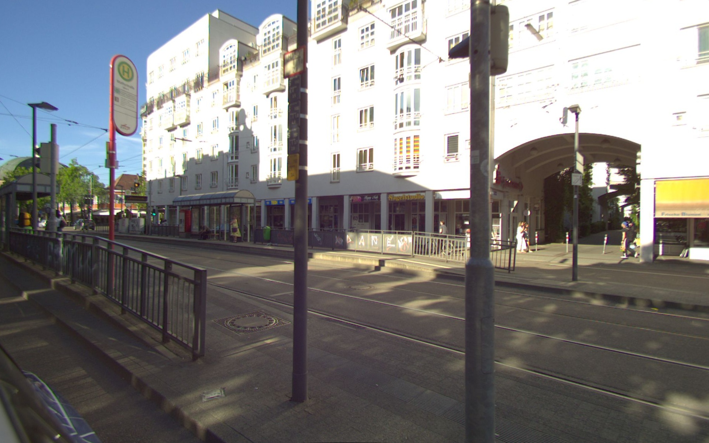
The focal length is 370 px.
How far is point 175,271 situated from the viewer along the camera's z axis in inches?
453

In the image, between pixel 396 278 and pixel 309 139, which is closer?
pixel 309 139

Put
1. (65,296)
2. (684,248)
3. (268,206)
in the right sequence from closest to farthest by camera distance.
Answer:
(65,296) < (684,248) < (268,206)

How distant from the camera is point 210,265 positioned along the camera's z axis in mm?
13109

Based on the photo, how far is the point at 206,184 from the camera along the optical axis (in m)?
39.3

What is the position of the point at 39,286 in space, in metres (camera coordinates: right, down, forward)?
(-6.55, 1.36, 7.80)

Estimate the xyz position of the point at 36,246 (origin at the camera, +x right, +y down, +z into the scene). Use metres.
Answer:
(-8.11, 0.66, 9.54)

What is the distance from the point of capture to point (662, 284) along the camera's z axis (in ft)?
32.5

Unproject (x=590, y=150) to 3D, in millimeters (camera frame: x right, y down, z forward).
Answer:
(14546, -4113, 22194)

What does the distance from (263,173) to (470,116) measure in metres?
31.9

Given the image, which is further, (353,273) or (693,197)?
(693,197)

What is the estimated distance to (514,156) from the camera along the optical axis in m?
22.4

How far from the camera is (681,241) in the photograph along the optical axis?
720 inches

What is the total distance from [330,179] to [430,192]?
835 cm

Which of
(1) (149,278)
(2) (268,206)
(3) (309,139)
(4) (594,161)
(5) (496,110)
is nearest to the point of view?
(5) (496,110)

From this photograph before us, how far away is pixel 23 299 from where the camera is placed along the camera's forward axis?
271 inches

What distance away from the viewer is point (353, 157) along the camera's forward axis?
25.9 m

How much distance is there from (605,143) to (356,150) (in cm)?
1436

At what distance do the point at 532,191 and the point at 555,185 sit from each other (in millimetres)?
3813

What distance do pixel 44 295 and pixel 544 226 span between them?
98.5 feet

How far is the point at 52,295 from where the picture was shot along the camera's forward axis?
6856 millimetres

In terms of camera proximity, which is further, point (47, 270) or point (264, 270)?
point (264, 270)

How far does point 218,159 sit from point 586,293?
3599 centimetres
